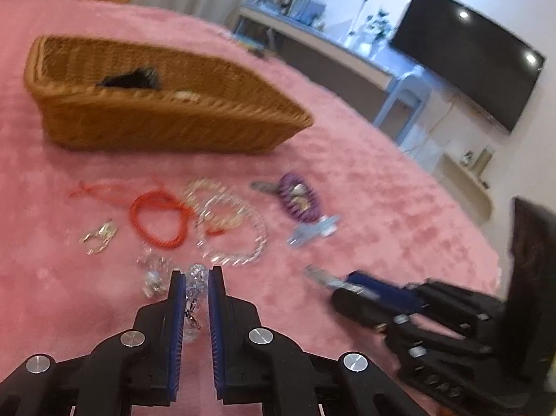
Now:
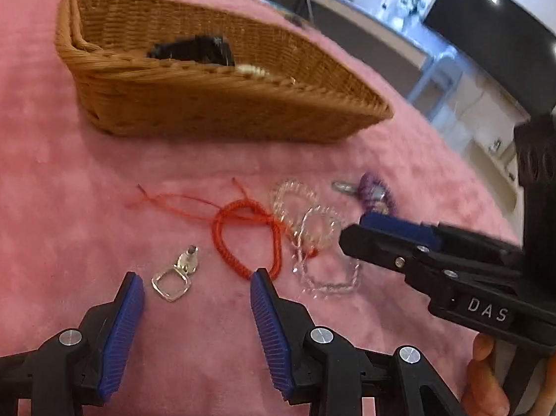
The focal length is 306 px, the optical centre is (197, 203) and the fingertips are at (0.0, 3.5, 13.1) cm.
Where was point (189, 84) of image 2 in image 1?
[118, 106]
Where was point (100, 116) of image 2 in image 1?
[56, 134]
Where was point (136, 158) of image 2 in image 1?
[82, 163]
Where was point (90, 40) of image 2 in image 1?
[55, 75]
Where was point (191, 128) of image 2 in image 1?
[127, 142]
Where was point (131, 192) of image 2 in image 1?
[74, 185]
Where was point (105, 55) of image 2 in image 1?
[54, 87]
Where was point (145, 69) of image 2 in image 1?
[81, 97]
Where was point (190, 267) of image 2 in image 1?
[109, 233]
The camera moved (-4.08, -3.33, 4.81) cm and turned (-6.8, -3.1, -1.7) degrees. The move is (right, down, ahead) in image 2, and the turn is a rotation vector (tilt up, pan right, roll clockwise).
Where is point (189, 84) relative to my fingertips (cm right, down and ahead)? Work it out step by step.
Same point in image 1: (118, 106)
Lens distortion: too large to triangulate
Estimated depth: about 14.1 cm
Right of the camera: about -0.4 cm
Down from the camera: about -5.8 cm
From the fingertips = (right, down, depth) - fingertips = (-0.4, -5.8, 14.1) - (0.0, 3.5, 13.1) = (-0.4, -9.3, 1.0) cm
Between the fingers? no
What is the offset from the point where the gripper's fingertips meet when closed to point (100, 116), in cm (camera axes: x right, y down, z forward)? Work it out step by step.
Same point in image 1: (56, 134)
Lens distortion: too large to triangulate
Estimated depth: about 17.0 cm
Right of the camera: about -5.8 cm
Down from the camera: about -5.2 cm
From the fingertips = (right, down, depth) - fingertips = (-5.8, -5.2, 17.0) - (0.0, 3.5, 13.1) = (-5.8, -8.7, 3.9) cm
Between the fingers? no
